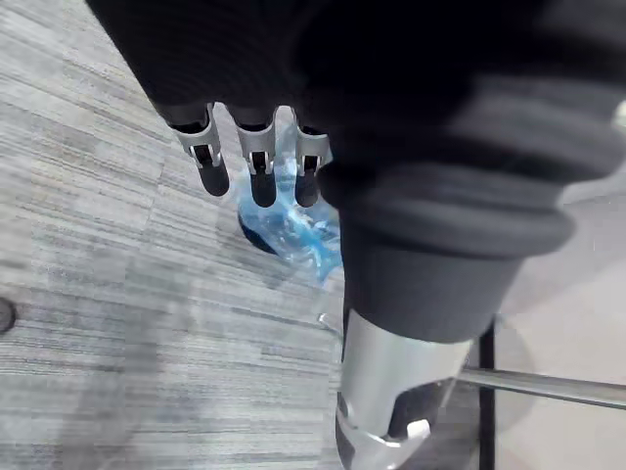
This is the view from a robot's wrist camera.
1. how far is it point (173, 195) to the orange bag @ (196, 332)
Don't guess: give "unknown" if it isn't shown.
unknown
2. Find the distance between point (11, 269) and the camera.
Roughly 44.0 cm.
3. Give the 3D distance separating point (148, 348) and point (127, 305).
Roughly 8.4 cm.
